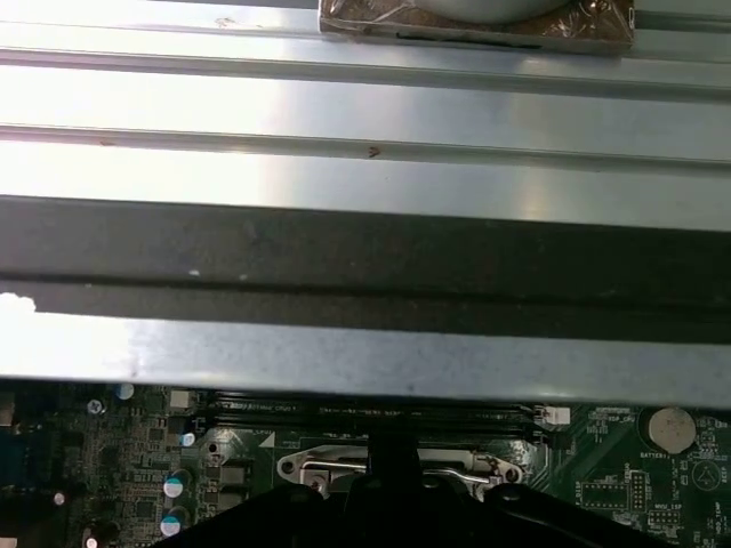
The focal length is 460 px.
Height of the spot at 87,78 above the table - 0 in
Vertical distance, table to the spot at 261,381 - 7 in
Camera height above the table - 9 in
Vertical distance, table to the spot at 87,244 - 7 in
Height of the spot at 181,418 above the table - 2 in
